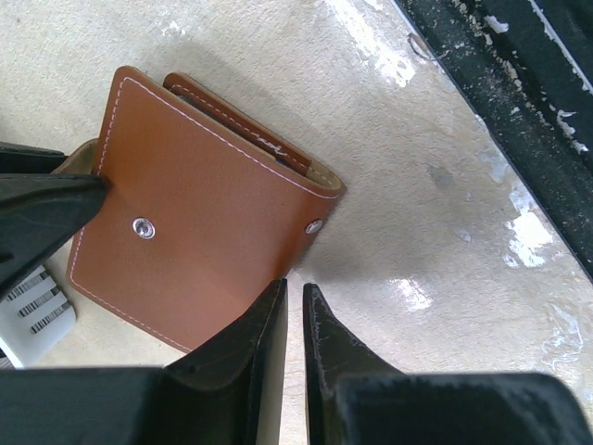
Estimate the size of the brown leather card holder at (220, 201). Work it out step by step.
Physical span: about 7.7 cm
Edge pixels: (94, 158), (279, 277)
Span in the image = sqrt((279 - 94)^2 + (277 - 158)^2) = 220 px
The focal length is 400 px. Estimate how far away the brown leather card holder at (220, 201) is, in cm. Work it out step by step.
Depth = focal length * physical span / span in the image = 400 * 7.7 / 220 = 14.0 cm
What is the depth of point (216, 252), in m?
0.146
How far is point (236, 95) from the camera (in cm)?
13.6
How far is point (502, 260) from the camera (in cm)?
13.1
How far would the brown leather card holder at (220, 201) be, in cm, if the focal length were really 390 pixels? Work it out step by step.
Depth = focal length * physical span / span in the image = 390 * 7.7 / 220 = 13.7 cm
